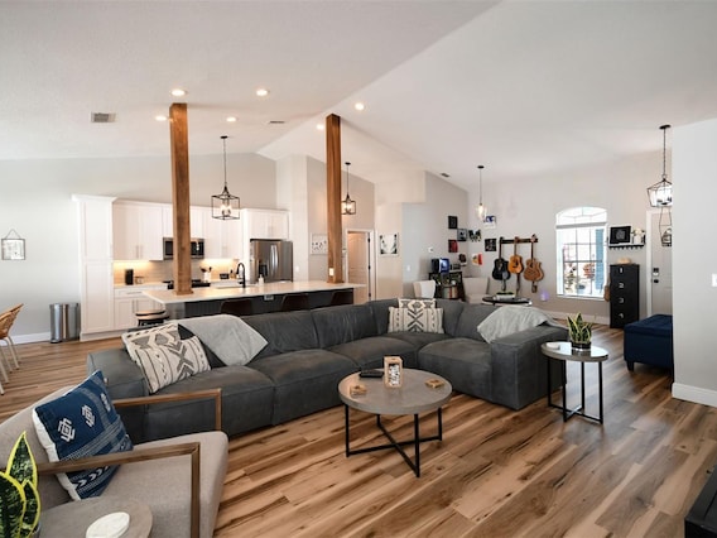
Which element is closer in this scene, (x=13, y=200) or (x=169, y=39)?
(x=169, y=39)

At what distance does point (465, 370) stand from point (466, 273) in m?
6.21

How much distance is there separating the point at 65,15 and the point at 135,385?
253cm

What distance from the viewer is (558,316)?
311 inches

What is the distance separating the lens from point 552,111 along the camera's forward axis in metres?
5.26

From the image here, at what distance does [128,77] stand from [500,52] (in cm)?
378

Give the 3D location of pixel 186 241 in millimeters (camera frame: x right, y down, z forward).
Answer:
(-2224, -353, 5136)

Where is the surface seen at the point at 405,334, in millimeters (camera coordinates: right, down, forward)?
(541, 735, 4406)

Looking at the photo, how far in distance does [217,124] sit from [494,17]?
400 centimetres

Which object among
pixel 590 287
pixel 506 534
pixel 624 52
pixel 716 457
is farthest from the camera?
pixel 590 287

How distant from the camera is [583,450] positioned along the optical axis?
104 inches

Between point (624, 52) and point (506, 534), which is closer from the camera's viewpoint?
point (506, 534)

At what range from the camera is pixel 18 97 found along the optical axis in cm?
392

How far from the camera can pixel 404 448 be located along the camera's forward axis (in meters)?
2.73

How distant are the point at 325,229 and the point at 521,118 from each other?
14.6ft

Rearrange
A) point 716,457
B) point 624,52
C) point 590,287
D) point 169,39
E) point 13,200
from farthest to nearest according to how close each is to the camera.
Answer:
point 590,287, point 13,200, point 624,52, point 169,39, point 716,457

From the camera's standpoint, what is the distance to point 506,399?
3.31 m

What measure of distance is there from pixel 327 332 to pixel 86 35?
3.18 metres

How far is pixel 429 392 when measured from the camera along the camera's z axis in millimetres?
2550

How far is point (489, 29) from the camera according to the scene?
152 inches

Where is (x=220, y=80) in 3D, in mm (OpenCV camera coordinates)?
(-1434, -1968, 4120)

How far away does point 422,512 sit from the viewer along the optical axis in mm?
2059

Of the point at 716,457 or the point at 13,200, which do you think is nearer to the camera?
the point at 716,457
